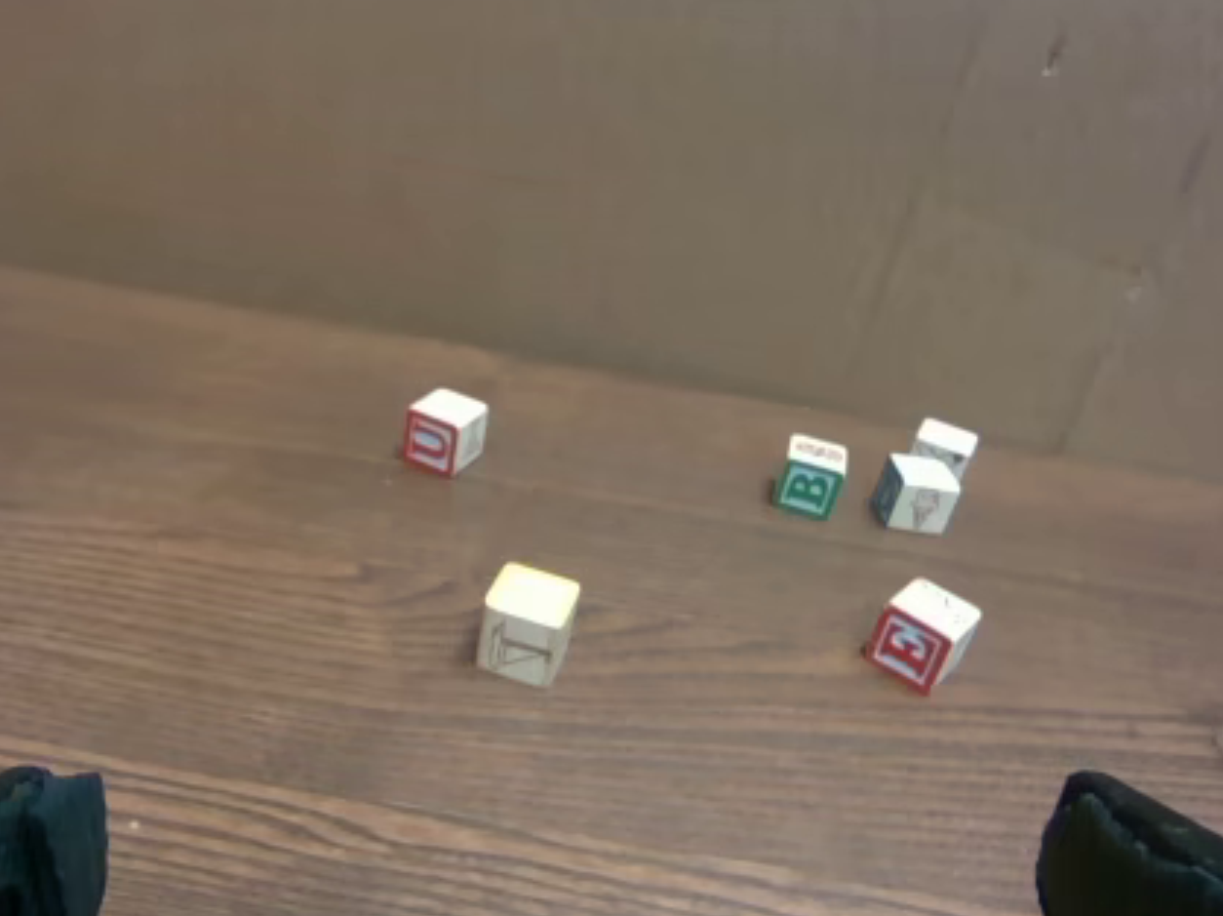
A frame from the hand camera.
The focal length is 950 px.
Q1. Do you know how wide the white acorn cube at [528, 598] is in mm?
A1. 31

